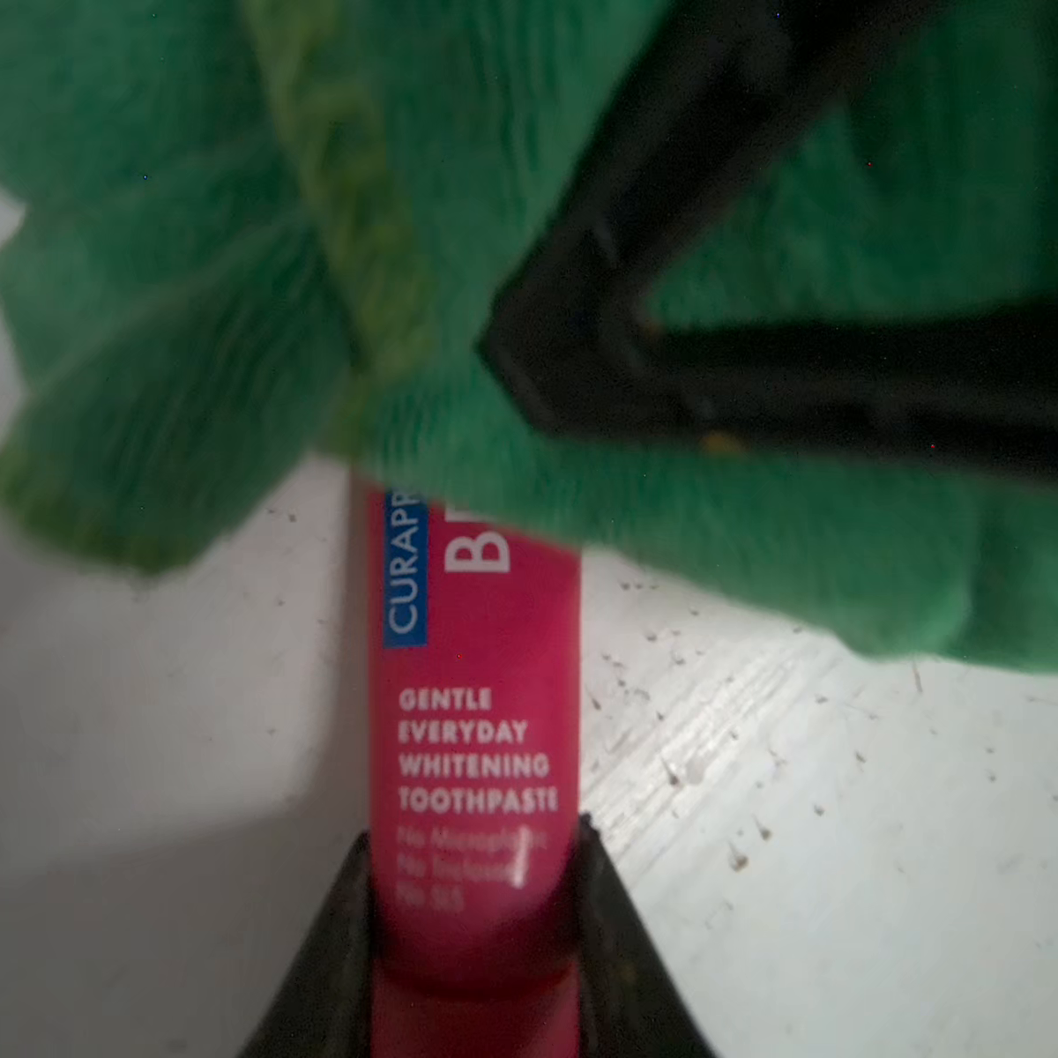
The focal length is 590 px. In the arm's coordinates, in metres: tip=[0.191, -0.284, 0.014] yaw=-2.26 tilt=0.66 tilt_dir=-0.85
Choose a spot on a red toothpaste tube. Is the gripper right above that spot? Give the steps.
Red toothpaste tube: pixel (474, 715)
Spot straight below the gripper: (466, 854)
Error right in the picture: about -0.001 m
Error up in the picture: about 0.023 m
Picture right, in the arm's axes = (cos(yaw), sin(yaw)) = (cos(-2.26), sin(-2.26)) = (-0.636, -0.772)
Picture up, in the arm's axes = (-sin(yaw), cos(yaw)) = (0.772, -0.636)
Move = error right * picture right + error up * picture up = -0.001 * (-0.636, -0.772) + 0.023 * (0.772, -0.636) = (0.018, -0.014) m
New position = tip + move = (0.191, -0.284) + (0.018, -0.014) = (0.209, -0.298) m
Length of the move = sqrt(0.018^2 + (-0.014)^2) = 0.023 m
Lined up (within 0.02 m)? 0.023 >= 0.02, so no
